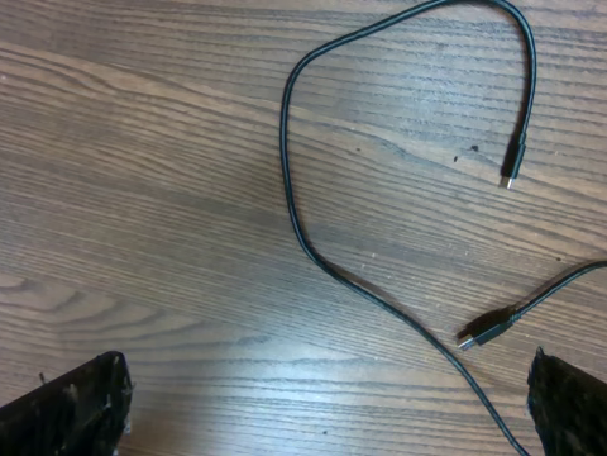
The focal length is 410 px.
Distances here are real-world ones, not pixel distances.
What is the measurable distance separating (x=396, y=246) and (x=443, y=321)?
0.067 meters

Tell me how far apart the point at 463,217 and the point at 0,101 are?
12.76 inches

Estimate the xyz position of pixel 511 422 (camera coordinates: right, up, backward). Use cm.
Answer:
(16.2, -15.2, -30.7)

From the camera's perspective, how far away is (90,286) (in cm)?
31.6

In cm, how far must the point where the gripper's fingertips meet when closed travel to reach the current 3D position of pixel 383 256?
20.0

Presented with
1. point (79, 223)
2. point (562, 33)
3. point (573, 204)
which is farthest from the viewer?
point (79, 223)

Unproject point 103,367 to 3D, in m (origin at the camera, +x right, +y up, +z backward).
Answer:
(-0.041, -0.029, -0.088)

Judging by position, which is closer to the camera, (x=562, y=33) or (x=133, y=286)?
(x=562, y=33)

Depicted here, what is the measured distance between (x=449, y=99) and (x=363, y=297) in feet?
0.483

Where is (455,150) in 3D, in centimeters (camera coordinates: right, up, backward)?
(10.2, 5.2, -26.7)

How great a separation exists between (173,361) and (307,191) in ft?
0.552

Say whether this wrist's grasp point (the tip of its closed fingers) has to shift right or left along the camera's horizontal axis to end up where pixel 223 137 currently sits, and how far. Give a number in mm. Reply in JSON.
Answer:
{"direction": "left", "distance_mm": 60}

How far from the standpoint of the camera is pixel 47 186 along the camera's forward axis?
30.2cm

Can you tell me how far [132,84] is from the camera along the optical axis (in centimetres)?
27.9

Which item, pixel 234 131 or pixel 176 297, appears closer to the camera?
pixel 234 131

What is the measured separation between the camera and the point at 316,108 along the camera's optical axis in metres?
0.270

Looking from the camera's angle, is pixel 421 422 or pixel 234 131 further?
pixel 421 422

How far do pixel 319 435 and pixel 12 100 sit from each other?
32.8 centimetres

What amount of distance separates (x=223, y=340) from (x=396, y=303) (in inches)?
5.22

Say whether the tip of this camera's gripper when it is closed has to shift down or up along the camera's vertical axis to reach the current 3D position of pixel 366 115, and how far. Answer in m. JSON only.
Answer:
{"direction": "up", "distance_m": 0.108}

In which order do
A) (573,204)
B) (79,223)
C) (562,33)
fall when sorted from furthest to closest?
(79,223), (573,204), (562,33)

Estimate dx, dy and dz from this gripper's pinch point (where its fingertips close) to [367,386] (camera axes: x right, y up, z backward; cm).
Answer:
(4.3, -8.8, -21.7)

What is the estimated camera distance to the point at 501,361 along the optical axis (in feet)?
0.972

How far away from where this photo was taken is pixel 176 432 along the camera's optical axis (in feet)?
1.108

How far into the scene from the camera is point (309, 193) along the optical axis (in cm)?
28.3

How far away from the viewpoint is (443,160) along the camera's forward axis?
26.9cm

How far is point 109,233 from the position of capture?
305 mm
